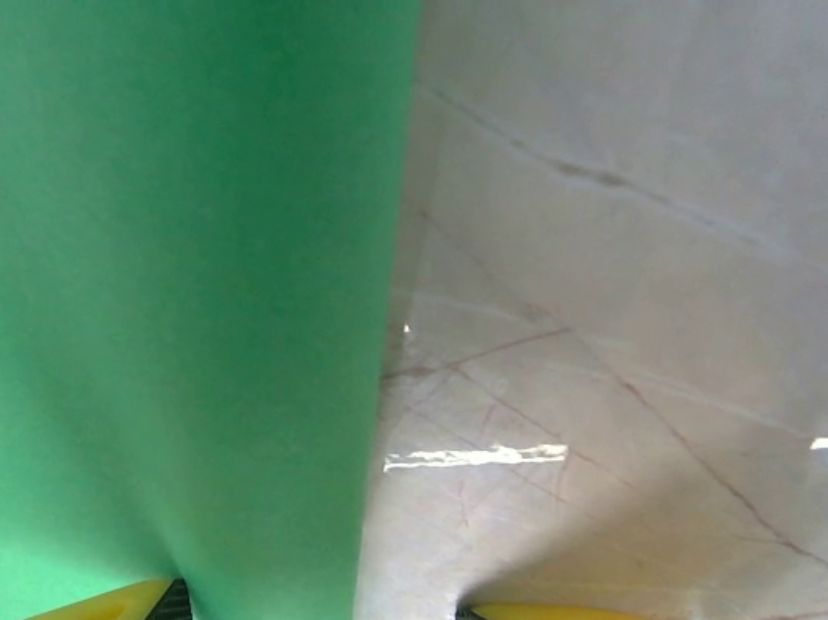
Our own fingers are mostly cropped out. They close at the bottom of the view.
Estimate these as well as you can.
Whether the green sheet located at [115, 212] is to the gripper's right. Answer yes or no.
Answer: no
